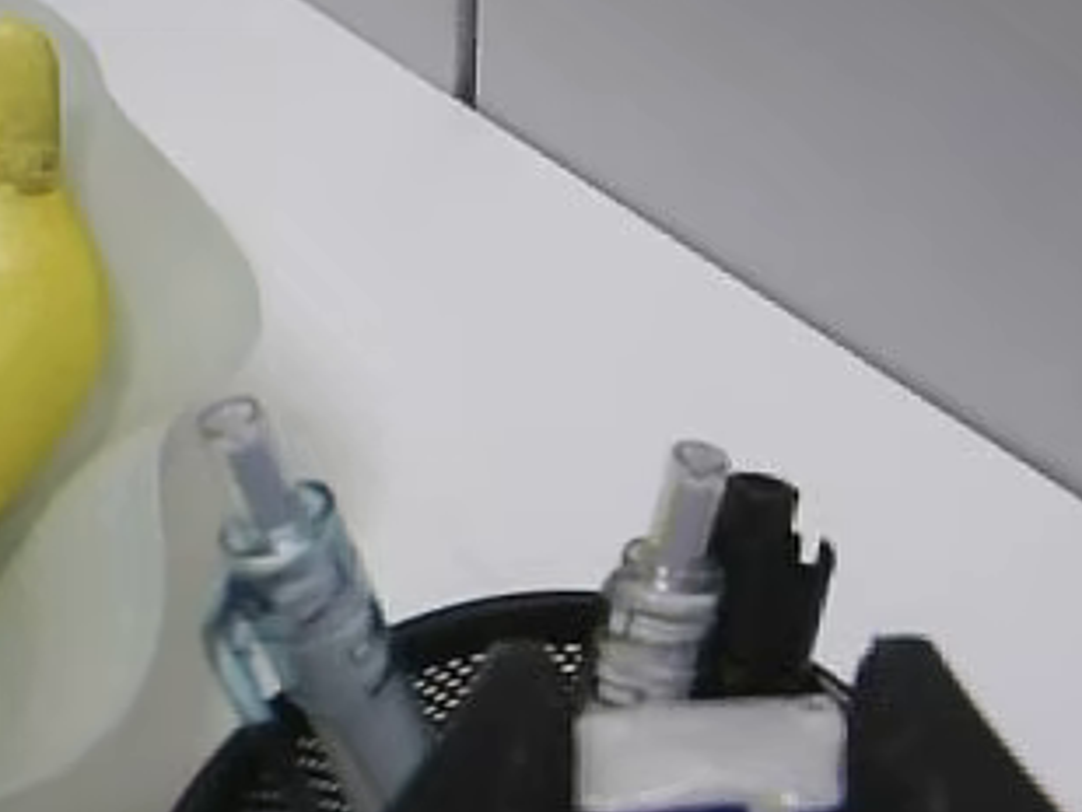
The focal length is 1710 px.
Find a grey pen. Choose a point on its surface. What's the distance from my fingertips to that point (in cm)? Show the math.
Where the fingertips would meet: at (715, 782), depth: about 12.1 cm
Grey pen: at (292, 624), depth: about 14.4 cm
Forward = object depth - fingertip depth = 14.4 - 12.1 = 2.3 cm
Right of the fingertips: about -3.6 cm
Down from the fingertips: about -0.8 cm
Straight-line distance = sqrt(forward^2 + right^2 + down^2) = sqrt(2.3^2 + (-3.6)^2 + (-0.8)^2) = 4.3 cm
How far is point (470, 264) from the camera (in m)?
0.339
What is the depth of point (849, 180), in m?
0.314
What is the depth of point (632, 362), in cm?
32.9
